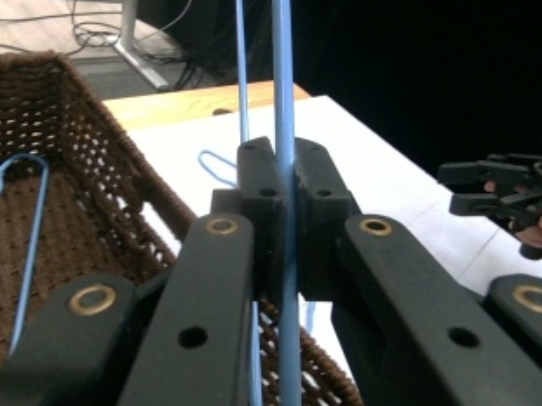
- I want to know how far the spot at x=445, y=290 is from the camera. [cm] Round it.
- around 6 centimeters
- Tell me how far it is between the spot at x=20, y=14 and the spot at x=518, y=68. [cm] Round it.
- around 214 centimeters
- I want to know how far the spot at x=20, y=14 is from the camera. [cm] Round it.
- around 181 centimeters
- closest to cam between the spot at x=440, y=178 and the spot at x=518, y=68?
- the spot at x=440, y=178
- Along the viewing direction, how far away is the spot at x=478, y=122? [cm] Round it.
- around 111 centimeters
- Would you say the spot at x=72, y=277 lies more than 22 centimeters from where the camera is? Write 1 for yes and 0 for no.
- 1
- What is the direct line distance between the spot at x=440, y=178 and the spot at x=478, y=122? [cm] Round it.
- around 79 centimeters
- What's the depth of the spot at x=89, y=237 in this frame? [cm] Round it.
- around 33 centimeters
